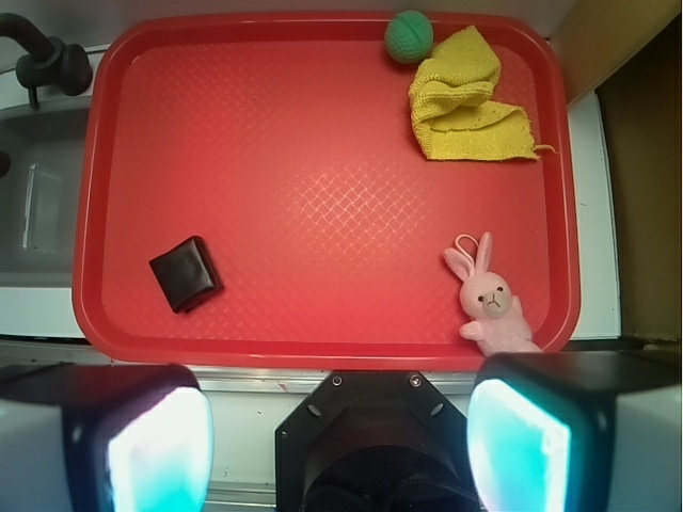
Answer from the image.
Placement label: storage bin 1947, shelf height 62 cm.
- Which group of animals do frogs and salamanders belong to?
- Amphibians
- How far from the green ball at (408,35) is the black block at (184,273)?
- 26.3 cm.
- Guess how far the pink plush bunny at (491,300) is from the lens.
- 26.7 cm.
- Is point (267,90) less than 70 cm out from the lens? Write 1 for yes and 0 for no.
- 1
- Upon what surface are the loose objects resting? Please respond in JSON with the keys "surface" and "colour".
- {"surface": "tray", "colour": "red"}
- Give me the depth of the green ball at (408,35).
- 27.4 cm.
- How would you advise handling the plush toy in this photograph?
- It should be grasped gently around its soft body, without pulling on its ears or loop.
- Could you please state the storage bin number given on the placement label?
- The storage bin number is 1947.
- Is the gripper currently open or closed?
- The gripper is open.
